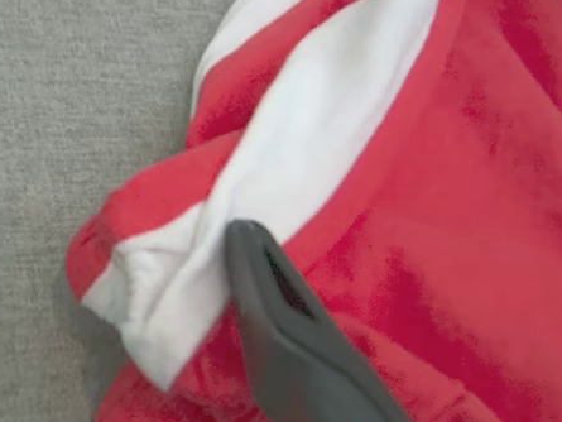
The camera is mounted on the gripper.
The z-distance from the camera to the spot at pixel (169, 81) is 6.4 inches.
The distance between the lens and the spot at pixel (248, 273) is 3.7 inches.
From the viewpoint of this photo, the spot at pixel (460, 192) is 6.8 inches away.
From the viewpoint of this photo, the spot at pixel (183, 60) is 6.7 inches away.
